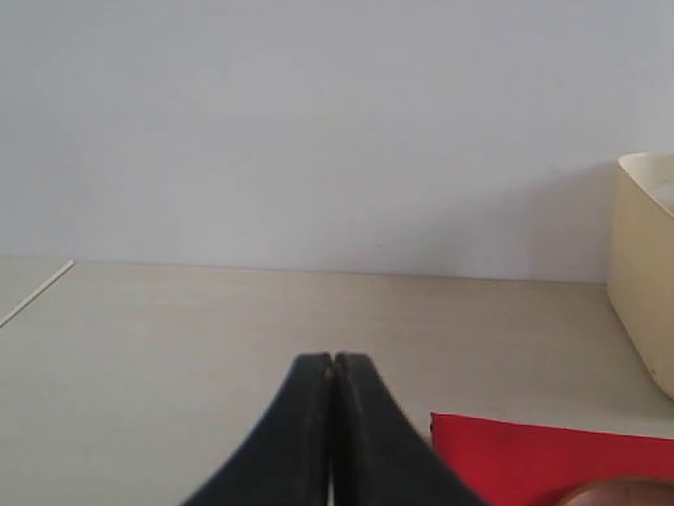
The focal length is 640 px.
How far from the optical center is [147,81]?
55.9cm

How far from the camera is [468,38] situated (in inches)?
20.10

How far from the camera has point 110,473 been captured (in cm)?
38.2

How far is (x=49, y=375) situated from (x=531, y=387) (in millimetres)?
343

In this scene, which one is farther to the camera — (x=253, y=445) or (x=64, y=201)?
(x=64, y=201)

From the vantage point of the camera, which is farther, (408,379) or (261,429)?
(408,379)

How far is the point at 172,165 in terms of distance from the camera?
59.1 centimetres

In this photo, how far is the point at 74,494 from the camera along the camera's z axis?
36.7cm

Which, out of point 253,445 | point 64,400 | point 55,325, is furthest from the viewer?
point 55,325

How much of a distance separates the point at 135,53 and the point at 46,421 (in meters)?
0.307

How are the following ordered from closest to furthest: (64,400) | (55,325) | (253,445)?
(253,445), (64,400), (55,325)

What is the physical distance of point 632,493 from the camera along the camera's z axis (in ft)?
1.090

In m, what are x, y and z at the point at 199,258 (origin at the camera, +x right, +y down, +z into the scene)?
(-0.134, 0.006, 0.631)

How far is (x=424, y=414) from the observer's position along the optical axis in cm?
42.2

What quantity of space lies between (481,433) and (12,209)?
49.5 centimetres

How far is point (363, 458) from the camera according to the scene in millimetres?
82

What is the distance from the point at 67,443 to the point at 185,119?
0.948 ft

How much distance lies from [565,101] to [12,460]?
471 mm

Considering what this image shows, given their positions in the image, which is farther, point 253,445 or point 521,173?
point 521,173

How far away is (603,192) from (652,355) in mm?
164

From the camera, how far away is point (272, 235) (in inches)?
24.03

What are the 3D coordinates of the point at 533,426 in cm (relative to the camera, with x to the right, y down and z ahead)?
(11.7, 10.3, 39.2)

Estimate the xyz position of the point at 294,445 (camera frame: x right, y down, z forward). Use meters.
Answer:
(-0.005, 0.025, 0.084)
